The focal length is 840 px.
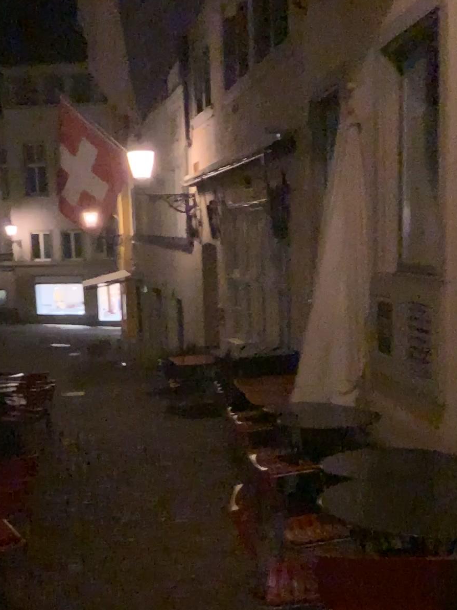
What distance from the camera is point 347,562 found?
2.51m

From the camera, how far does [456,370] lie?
4.76m

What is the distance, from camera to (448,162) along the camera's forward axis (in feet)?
15.9

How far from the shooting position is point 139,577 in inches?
183

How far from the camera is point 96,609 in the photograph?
422cm

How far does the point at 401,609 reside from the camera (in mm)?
2469

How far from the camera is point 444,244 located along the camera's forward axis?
4884 millimetres

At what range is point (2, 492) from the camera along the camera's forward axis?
13.2ft
